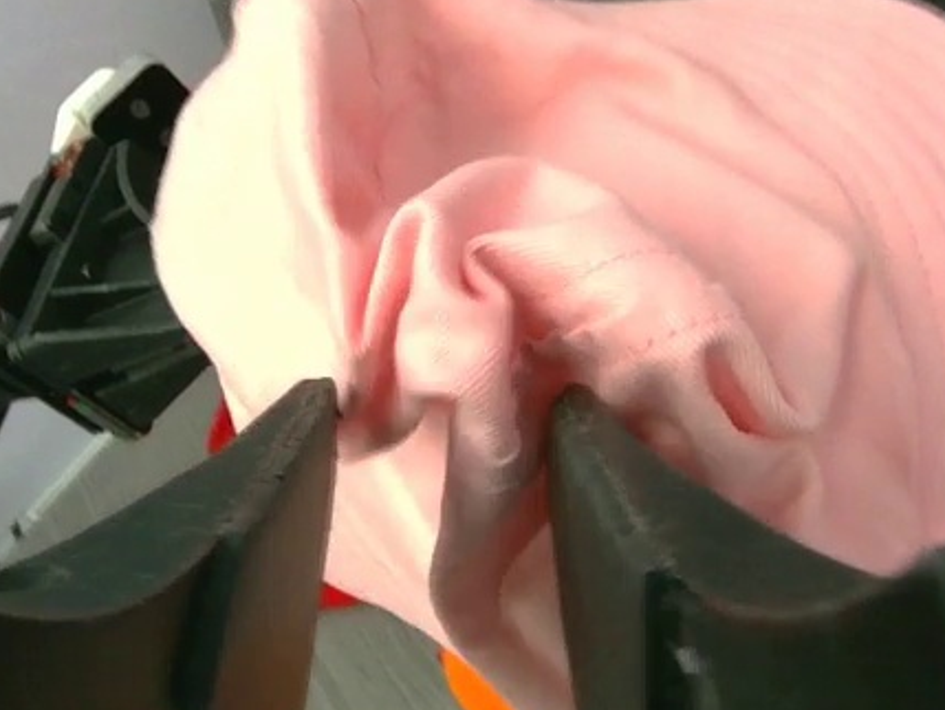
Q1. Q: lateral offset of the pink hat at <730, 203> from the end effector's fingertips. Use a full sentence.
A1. The sideways correction needed to align the end effector with the pink hat at <730, 203> is 2.0 inches right.

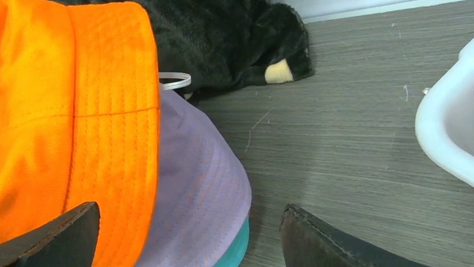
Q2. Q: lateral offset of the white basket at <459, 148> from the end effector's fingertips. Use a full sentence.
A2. The sideways correction needed to align the end effector with the white basket at <459, 148> is 5.7 inches right.

